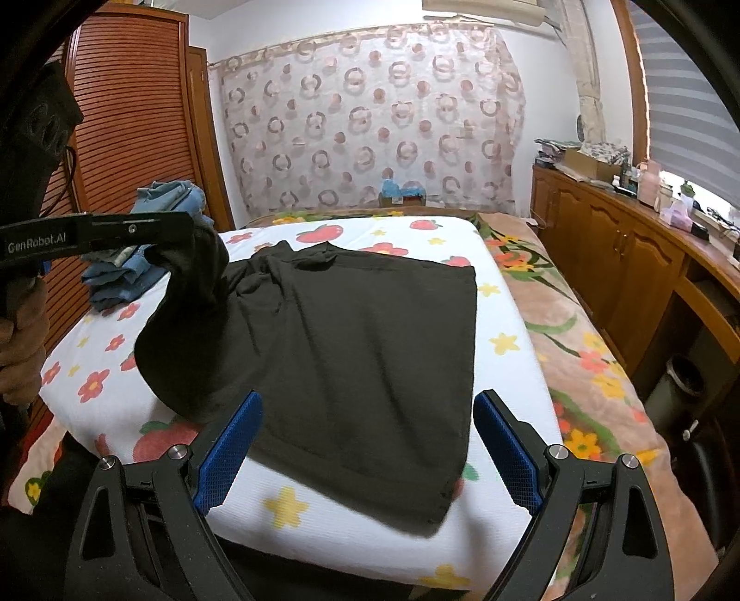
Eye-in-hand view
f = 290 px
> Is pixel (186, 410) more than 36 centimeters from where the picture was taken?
no
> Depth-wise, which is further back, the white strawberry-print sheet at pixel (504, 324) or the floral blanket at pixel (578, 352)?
Looks like the floral blanket.
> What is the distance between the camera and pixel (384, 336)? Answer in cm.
Pixel (384, 336) sits about 25.8 centimeters away.
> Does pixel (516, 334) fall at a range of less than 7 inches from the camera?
no
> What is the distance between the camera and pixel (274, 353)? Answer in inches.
9.6 inches.
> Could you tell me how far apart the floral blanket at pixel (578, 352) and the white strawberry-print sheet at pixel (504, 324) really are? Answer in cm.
approx 44.3 centimeters
